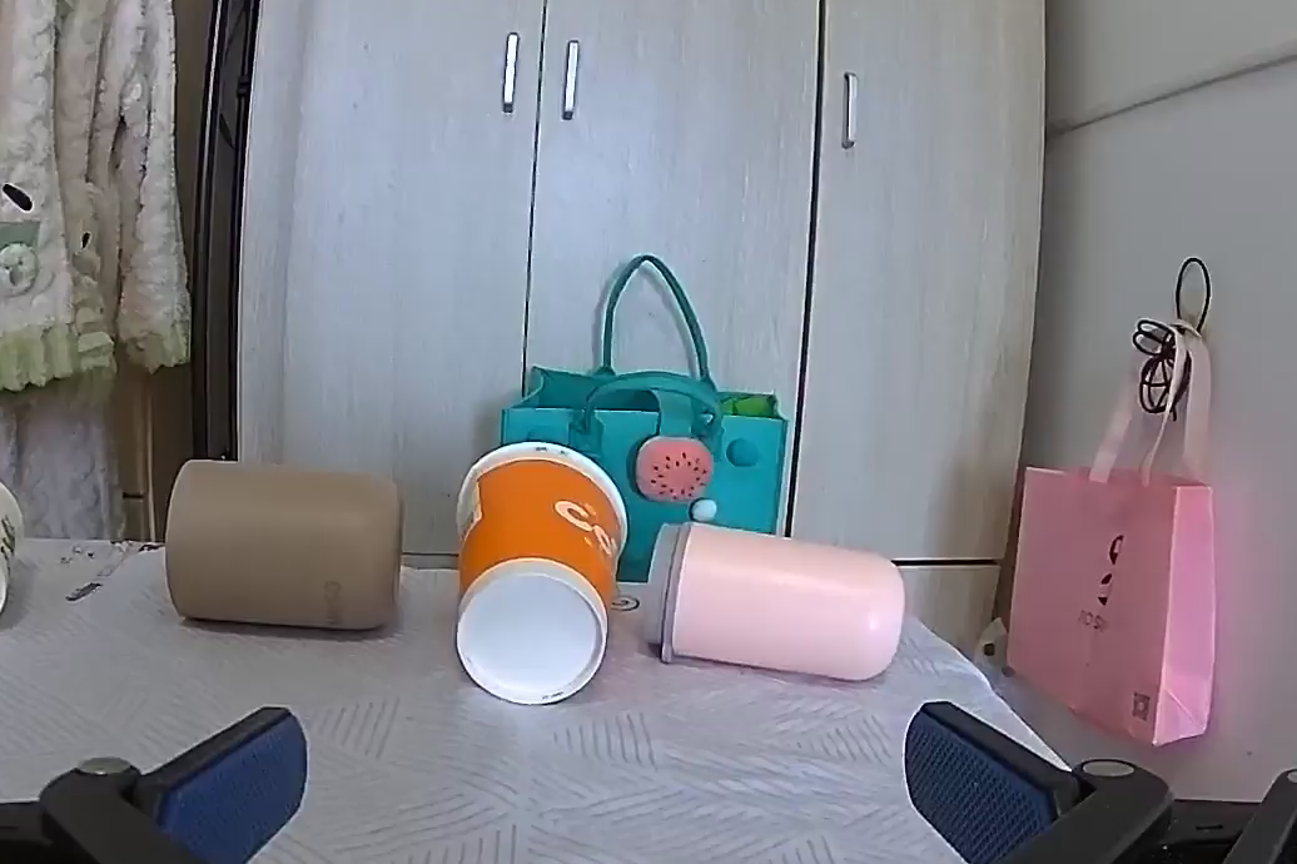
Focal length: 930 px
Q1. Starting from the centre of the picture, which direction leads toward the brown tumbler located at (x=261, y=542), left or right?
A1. Left.

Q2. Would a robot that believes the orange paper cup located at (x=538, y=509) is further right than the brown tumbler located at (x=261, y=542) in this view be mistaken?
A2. No.

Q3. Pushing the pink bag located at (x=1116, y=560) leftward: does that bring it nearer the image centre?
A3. Yes.

